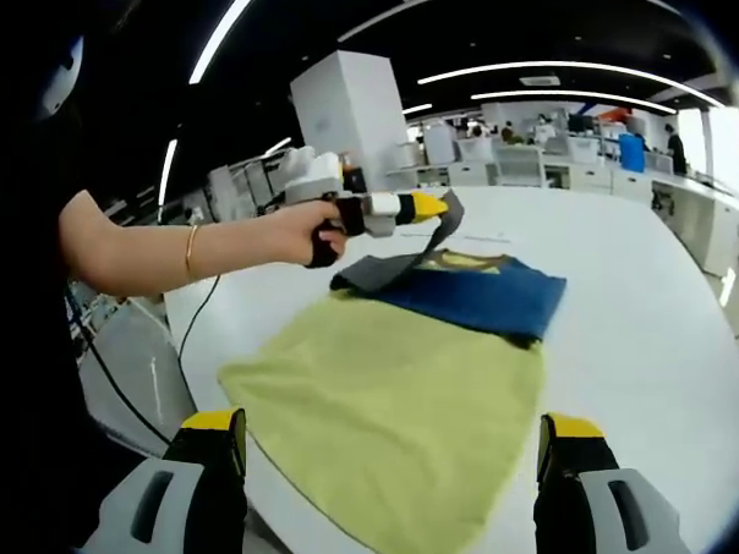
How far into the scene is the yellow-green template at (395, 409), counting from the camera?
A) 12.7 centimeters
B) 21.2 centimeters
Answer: B
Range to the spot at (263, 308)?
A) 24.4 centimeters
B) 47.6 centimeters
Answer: B
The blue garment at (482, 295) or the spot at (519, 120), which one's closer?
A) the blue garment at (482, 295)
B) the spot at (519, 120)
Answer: A
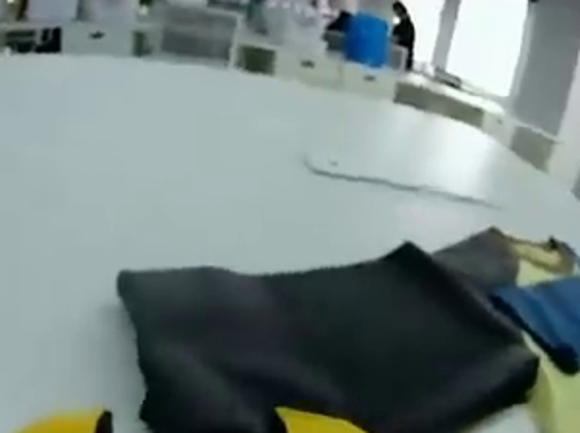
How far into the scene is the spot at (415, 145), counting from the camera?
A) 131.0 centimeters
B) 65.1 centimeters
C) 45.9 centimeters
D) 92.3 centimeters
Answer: B
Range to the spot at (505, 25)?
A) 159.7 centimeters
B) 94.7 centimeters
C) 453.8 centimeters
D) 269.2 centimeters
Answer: C
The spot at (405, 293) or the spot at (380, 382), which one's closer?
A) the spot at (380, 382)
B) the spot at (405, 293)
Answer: A
